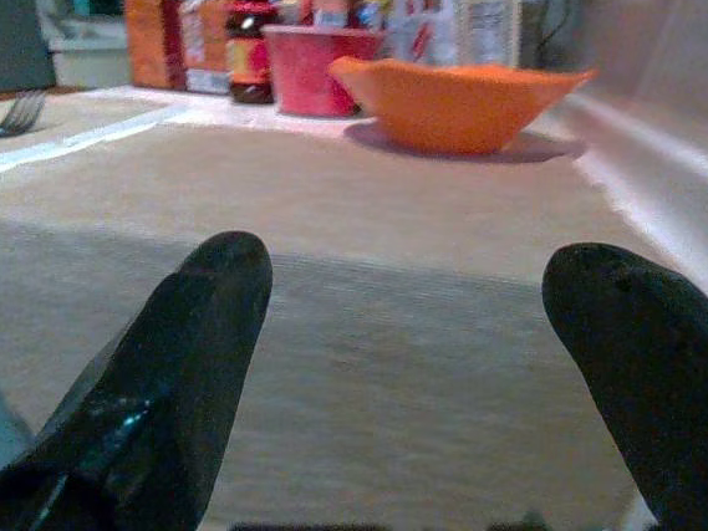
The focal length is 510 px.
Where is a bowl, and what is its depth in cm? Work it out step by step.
Location: (302, 51)
Edges: (319, 116), (323, 28)
Size in pixels = sqrt((323 - 319)^2 + (116 - 28)^2) = 88 px
Physical size ≈ 8.1 cm
Distance = focal length * physical size / size in pixels = 510 * 8.1 / 88 = 46.9 cm
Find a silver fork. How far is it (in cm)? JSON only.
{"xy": [23, 113], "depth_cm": 39.5}
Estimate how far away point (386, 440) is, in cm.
22.9
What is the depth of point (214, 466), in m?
0.072
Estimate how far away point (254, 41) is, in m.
0.551
